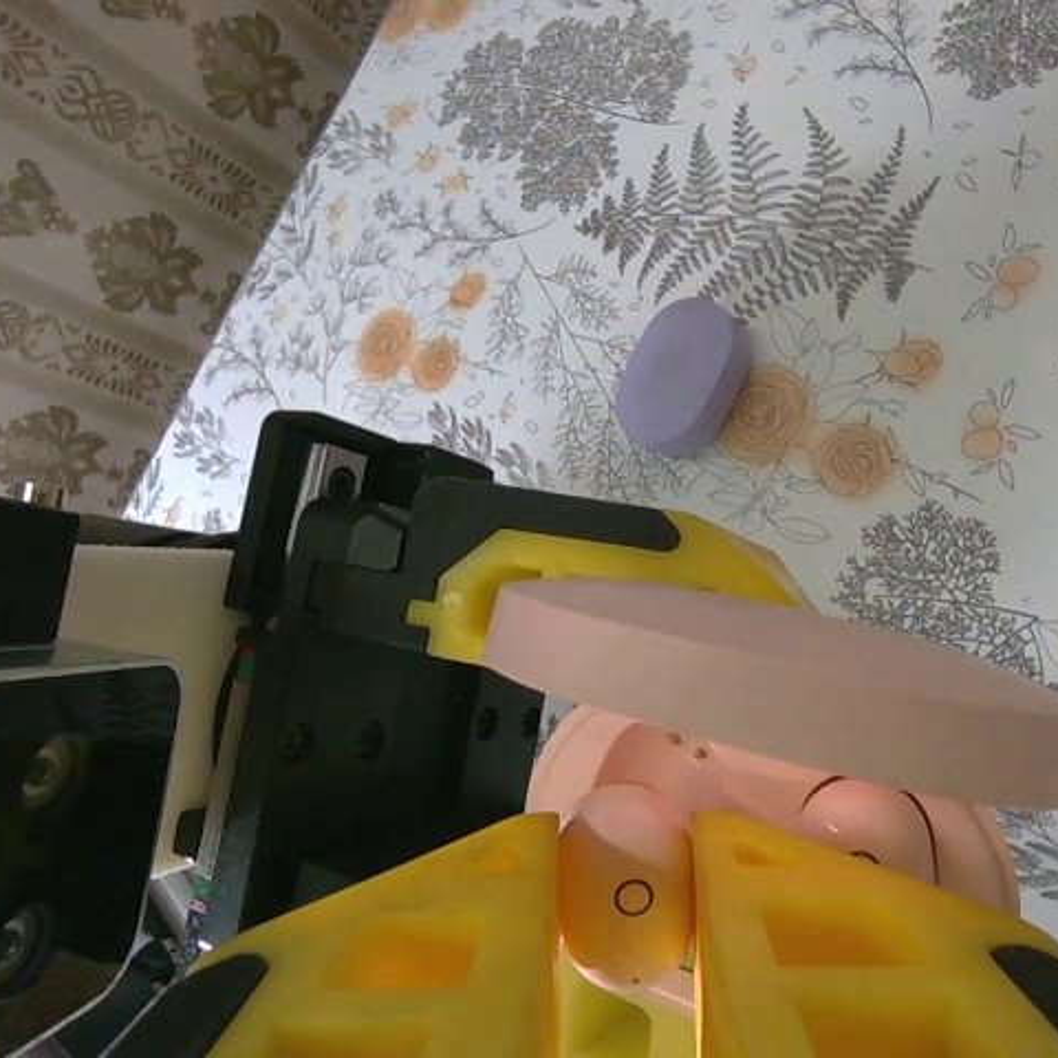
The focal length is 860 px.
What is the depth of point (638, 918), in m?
0.085
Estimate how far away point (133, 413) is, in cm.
59.3
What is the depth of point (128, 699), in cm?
9.8
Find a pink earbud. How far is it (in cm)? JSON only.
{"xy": [624, 893], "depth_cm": 8.6}
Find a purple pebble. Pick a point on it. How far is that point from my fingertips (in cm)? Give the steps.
Where the fingertips would meet: pixel (625, 856), depth: about 9.3 cm
Purple pebble: pixel (682, 378), depth: about 31.8 cm
Ahead = object depth - fingertip depth = 31.8 - 9.3 = 22.5 cm
Right of the fingertips: about 2.4 cm
Down from the fingertips: about -9.1 cm
Distance = sqrt(ahead^2 + right^2 + down^2) = sqrt(22.5^2 + 2.4^2 + (-9.1)^2) = 24.4 cm
